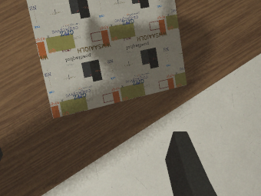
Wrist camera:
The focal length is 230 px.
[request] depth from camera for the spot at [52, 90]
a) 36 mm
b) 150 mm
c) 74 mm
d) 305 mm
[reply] d) 305 mm
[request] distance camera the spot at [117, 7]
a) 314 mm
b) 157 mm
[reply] a) 314 mm
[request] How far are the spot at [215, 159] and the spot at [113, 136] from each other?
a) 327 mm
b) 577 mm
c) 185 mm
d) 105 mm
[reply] c) 185 mm
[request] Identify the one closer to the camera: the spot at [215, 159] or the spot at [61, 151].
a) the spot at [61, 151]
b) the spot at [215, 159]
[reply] a) the spot at [61, 151]
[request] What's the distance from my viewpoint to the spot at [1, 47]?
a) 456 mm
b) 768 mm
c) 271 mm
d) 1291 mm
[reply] c) 271 mm
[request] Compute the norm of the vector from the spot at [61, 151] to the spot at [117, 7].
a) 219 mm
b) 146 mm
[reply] a) 219 mm
